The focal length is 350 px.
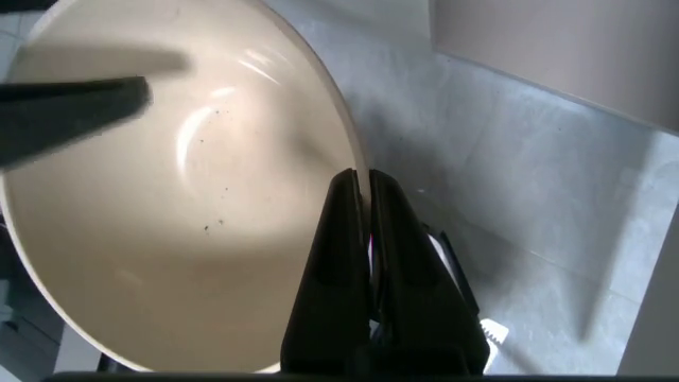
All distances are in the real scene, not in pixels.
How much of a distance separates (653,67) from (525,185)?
0.757 feet

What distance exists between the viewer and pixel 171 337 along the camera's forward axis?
0.525ft

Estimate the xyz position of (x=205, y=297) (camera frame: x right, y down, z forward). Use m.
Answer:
(-0.067, 0.054, 0.174)

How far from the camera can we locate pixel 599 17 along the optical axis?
449 millimetres

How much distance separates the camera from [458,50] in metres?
0.515

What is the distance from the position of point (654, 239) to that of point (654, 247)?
1.4 cm

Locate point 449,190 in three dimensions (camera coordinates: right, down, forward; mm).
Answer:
(206, -1, 651)

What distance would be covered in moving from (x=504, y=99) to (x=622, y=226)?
276 mm

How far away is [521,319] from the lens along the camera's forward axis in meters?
0.639

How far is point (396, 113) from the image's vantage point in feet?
2.211

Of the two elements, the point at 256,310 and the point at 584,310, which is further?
the point at 584,310

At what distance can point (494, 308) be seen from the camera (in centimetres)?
65.3

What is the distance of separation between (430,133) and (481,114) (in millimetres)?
94

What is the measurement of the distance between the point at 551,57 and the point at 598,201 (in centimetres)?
25.5

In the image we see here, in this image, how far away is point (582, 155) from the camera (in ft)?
1.835

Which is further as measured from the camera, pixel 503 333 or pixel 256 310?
pixel 503 333

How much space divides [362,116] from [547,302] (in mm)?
483

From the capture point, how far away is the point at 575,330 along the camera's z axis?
0.605m

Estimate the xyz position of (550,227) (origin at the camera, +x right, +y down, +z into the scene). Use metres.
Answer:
(0.361, 0.063, 0.594)

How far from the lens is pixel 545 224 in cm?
59.7
